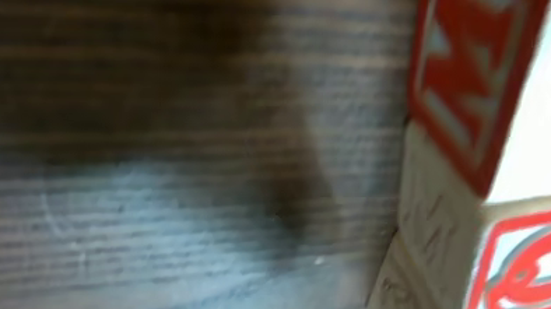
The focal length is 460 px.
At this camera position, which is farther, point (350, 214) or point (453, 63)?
point (350, 214)

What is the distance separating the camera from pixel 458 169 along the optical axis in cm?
6.4

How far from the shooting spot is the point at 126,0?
0.067 m

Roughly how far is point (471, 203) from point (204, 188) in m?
0.048

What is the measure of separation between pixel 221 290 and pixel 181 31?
5.9cm

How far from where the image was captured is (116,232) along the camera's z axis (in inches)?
3.52

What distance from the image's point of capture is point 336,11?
0.235 ft

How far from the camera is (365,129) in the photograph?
0.084m

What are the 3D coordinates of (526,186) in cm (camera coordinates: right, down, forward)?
(3.3, 0.4, 5.6)

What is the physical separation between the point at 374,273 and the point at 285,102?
0.053 m

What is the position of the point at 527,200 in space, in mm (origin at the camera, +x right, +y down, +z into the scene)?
(35, 6, 58)

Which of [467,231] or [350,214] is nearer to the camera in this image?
[467,231]

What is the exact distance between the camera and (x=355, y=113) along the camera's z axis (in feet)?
0.270

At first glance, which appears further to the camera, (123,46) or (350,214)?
(350,214)

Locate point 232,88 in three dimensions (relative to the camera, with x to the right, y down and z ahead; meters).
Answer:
(-0.007, -0.011, 0.076)

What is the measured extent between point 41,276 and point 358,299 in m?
0.071

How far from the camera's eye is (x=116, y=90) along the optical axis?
7.4 centimetres

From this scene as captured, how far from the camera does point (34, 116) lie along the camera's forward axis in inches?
2.93

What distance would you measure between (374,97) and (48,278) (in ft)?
0.236

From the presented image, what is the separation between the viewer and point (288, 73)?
0.250 ft

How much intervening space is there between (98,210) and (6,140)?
1.8 centimetres
